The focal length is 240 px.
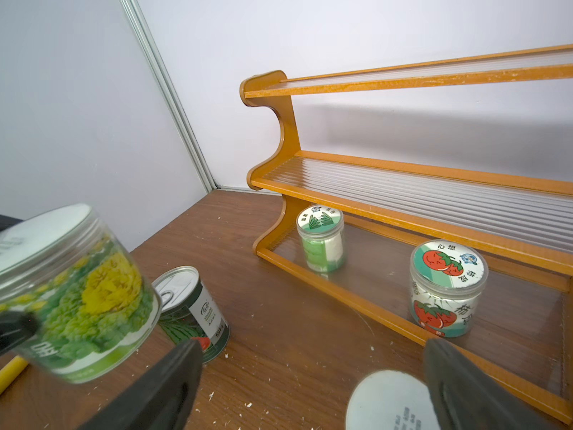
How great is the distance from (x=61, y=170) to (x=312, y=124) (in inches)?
23.12

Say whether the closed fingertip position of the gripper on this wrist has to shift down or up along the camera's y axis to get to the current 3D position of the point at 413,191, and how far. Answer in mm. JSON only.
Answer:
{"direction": "up", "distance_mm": 82}

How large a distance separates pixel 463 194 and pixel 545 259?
120 millimetres

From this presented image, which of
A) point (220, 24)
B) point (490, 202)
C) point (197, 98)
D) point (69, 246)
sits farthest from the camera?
point (197, 98)

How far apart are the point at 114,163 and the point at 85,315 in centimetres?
60.5

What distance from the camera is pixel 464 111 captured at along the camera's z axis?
413 mm

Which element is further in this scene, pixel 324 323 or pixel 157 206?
pixel 157 206

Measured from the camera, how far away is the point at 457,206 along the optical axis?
28.4 centimetres

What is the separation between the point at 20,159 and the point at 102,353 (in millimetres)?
572

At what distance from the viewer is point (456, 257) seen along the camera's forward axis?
286 mm

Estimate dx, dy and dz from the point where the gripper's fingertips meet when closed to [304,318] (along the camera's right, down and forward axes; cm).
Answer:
(2.5, 11.0, 30.4)

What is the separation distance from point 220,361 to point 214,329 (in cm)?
4.8

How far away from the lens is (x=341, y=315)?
15.13 inches

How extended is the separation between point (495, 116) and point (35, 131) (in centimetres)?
90.2

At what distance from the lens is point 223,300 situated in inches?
18.25

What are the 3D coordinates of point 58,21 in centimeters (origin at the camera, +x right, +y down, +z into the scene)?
(-49.2, -39.1, 55.6)

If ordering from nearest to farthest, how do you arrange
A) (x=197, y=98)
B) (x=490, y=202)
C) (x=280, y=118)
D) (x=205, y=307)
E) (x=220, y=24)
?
1. (x=490, y=202)
2. (x=205, y=307)
3. (x=280, y=118)
4. (x=220, y=24)
5. (x=197, y=98)

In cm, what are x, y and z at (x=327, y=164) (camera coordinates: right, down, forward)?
(8.1, -9.0, 45.9)

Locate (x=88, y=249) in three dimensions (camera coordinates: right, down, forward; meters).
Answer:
(-0.140, 0.023, 0.180)

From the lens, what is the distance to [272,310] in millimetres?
423

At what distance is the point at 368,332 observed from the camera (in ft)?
1.160

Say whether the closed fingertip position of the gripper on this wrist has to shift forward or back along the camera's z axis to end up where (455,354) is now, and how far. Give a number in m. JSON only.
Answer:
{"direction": "back", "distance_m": 0.021}

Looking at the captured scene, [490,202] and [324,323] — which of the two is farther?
[324,323]

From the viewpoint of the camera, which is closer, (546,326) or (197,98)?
(546,326)

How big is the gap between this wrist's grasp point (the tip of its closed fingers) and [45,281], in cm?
17.3

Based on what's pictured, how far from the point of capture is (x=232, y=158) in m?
0.794

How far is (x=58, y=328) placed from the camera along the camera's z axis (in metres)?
0.170
